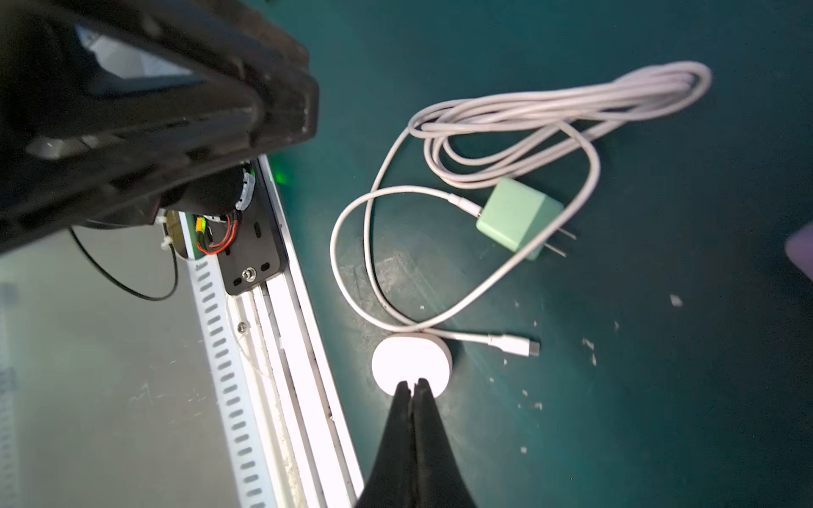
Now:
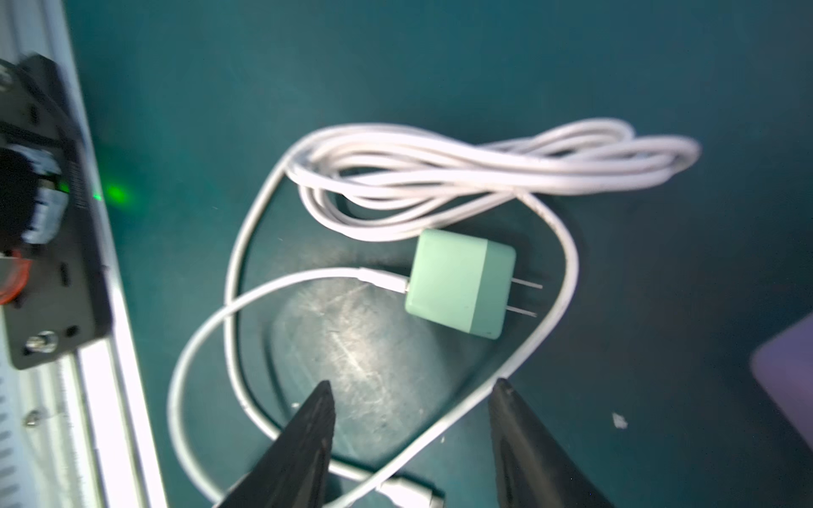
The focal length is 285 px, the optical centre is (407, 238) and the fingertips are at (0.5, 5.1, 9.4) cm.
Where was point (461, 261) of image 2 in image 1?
[521, 201]
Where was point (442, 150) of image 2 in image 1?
[520, 98]
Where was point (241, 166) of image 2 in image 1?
[371, 144]
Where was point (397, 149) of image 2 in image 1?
[490, 106]
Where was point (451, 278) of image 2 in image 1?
[511, 212]
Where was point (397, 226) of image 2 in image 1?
[482, 175]
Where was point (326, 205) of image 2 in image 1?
[435, 157]
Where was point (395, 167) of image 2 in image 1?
[487, 115]
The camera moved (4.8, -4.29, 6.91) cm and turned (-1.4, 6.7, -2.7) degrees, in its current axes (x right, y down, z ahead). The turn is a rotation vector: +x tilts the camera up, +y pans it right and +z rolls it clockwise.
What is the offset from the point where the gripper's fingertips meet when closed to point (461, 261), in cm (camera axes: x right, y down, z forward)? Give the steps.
Same point in image 1: (521, 201)
Lens distortion: small, but non-square pixels can throw off triangulation
Estimated depth ≈ 13.2 cm
Right of the camera = (x - centre x) × depth / focal length = (461 - 407) × 13.2 / 285 = 2.5 cm
Down from the camera = (y - centre y) × depth / focal length = (261 - 238) × 13.2 / 285 = 1.1 cm
Offset = (right, down, depth) - fingertips = (2.5, 1.1, 13.2) - (0.5, 5.1, 9.4) = (2.0, -4.0, 3.8) cm
Between the fingers? no
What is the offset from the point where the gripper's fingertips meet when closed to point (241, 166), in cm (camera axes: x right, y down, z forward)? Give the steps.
Same point in image 1: (371, 144)
Lens distortion: small
Corrected for the turn = (371, 144) rotated by (1.4, -6.7, 2.7) degrees = (341, 132)
Disparity in x = 341 - 241 = 100 px
Pixels from centre = 341 - 407 = -66 px
Depth = (focal length × move right - pixels from centre × move ahead) / disparity = (285 × 4.8 - (-66) × 6.91) / 100 = (1368 - (-456.06)) / 100 = 1824.06 / 100 = 18.2 cm
Right of the camera ≈ -10.6 cm
Down from the camera ≈ -4.3 cm
Offset = (right, down, depth) - fingertips = (-10.6, -4.3, 18.2) - (0.5, 5.1, 9.4) = (-11.1, -9.4, 8.8) cm
Between the fingers? no
